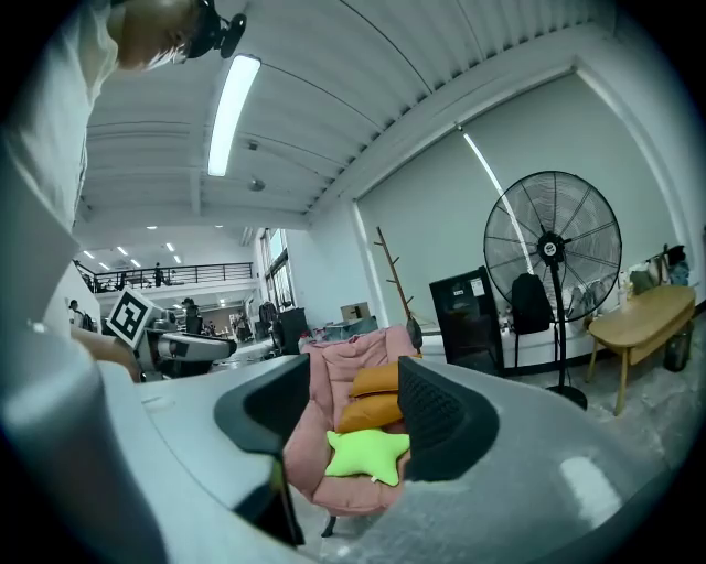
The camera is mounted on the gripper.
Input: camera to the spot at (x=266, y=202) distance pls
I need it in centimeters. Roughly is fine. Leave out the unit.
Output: 242
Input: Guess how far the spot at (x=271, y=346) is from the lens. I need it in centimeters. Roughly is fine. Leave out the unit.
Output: 335
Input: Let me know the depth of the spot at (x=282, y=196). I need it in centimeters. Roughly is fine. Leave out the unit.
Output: 243
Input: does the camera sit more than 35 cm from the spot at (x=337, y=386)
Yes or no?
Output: yes
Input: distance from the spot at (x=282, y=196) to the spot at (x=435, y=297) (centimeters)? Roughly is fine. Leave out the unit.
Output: 262
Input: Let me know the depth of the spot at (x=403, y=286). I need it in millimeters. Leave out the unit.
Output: 2023
